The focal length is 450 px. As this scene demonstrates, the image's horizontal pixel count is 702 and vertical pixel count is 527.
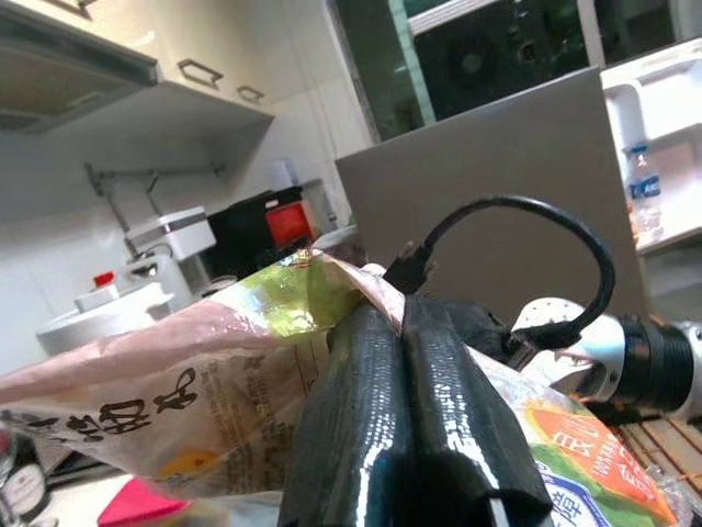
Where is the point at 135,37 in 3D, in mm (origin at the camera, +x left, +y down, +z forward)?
(423, -443, 852)

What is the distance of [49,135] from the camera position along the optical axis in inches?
37.39

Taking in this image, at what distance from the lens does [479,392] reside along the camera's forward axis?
0.211 feet

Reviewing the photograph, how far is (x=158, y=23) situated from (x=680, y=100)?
1.159m

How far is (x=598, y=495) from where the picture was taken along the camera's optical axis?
4.13 inches

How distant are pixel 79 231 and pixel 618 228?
3.405 ft

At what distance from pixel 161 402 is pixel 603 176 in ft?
2.492

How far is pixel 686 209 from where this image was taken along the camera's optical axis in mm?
1097

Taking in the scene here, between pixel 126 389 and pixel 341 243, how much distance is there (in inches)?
36.96

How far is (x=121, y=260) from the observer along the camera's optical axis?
1035 mm

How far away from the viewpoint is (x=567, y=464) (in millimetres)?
110

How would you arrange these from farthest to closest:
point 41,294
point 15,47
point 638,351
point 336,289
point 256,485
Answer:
1. point 41,294
2. point 15,47
3. point 638,351
4. point 256,485
5. point 336,289

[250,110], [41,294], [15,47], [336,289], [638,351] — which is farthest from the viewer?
[250,110]

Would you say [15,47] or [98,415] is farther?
[15,47]

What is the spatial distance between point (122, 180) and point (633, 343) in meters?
1.146

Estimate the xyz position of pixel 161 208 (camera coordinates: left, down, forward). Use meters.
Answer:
(0.535, -0.164, 1.232)

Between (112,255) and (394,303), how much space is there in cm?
108.3

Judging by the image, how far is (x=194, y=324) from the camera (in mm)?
93

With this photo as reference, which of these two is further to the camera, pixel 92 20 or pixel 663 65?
pixel 663 65

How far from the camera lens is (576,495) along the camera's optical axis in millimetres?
103

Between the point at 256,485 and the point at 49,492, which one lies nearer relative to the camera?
the point at 256,485

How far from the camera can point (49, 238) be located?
0.882 meters

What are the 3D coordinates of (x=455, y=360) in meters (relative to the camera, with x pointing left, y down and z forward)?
(-0.016, 0.014, 0.069)
